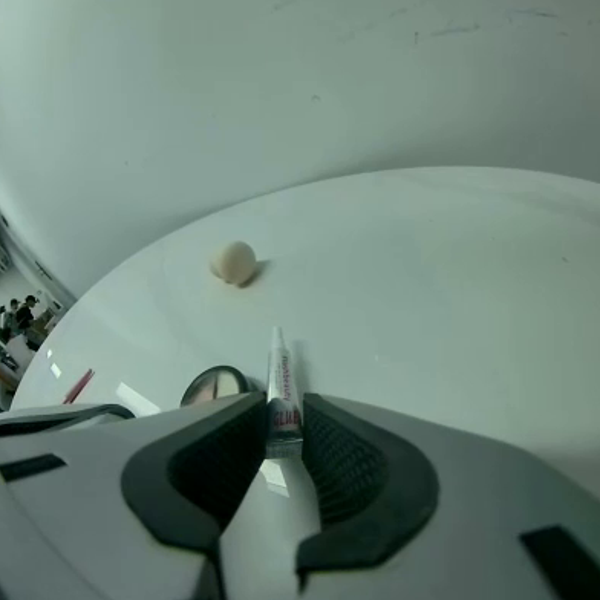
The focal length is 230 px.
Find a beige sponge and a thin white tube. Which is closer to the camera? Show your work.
Beige sponge: at (234, 262), depth: about 21.2 cm
Thin white tube: at (283, 384), depth: about 11.5 cm
Depths: 11.5 < 21.2
Answer: thin white tube
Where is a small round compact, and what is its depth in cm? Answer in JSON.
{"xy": [211, 388], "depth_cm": 13.0}
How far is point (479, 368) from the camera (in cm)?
9.3
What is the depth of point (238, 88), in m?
0.306
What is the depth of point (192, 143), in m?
0.406
